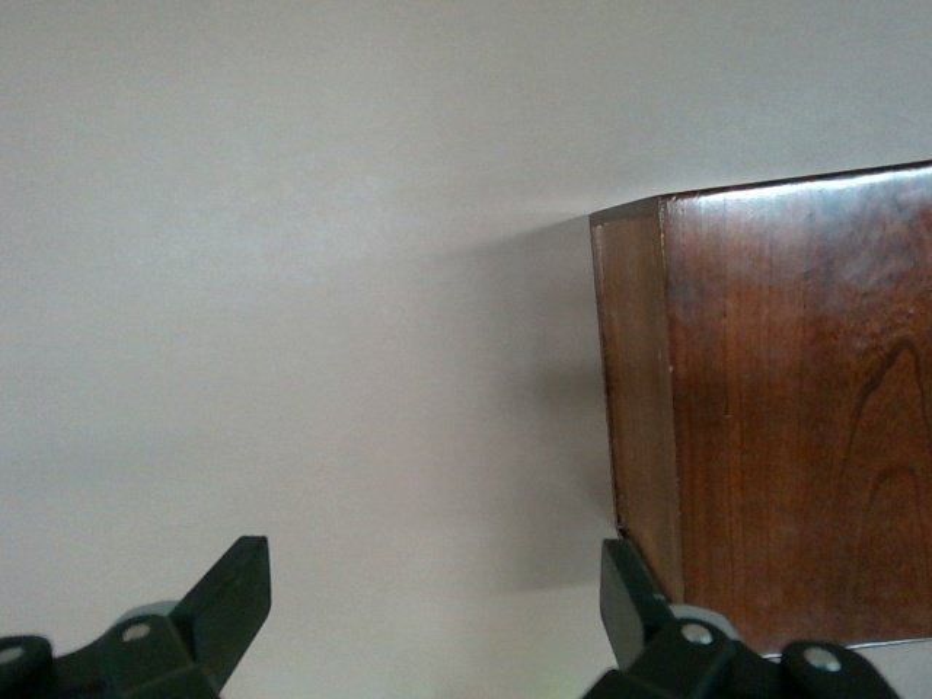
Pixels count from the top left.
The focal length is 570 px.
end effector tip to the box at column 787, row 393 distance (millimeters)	316
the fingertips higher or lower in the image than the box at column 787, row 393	lower
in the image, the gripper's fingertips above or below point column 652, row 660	above
